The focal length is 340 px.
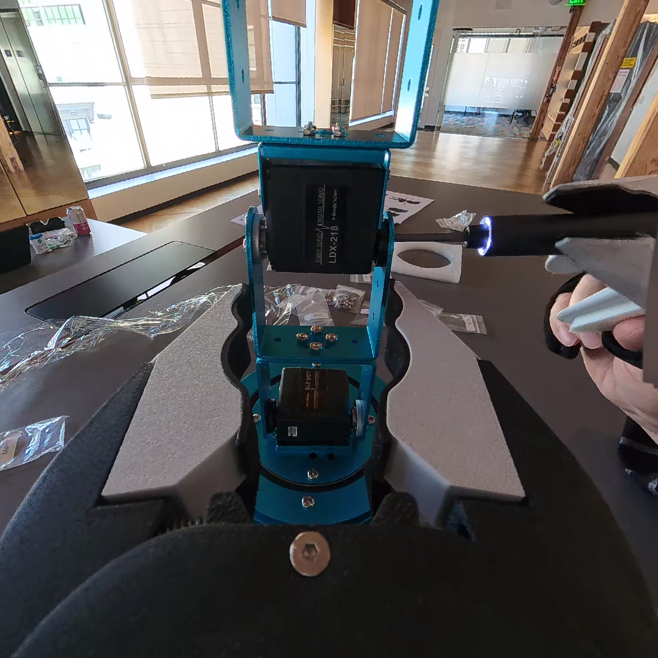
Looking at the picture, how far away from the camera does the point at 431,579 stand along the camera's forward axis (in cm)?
4.9

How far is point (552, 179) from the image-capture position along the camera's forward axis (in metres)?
4.214

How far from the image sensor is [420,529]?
0.178 ft

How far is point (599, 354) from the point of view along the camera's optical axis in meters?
0.227

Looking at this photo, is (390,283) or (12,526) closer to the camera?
(12,526)

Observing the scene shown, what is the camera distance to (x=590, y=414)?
0.323 metres

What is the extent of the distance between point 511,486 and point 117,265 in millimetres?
590

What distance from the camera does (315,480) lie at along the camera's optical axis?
18.1 cm

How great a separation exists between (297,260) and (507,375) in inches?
12.29

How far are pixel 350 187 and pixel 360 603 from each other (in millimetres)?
106

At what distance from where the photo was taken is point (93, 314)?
1.351 feet

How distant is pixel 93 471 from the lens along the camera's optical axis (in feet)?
0.215

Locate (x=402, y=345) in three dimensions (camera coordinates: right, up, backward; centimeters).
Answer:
(2.1, -0.4, -10.0)

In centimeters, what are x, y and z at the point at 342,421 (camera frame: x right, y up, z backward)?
(0.7, -4.8, -18.0)

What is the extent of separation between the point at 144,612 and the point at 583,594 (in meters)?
0.061

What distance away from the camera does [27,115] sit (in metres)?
2.151

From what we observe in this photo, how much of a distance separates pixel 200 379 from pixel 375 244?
0.251 feet

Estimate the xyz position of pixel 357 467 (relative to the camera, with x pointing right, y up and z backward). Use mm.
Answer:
(15, -75, -189)

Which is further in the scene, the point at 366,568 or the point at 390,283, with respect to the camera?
the point at 390,283

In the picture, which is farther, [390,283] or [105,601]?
[390,283]

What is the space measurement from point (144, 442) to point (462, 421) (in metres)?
0.068
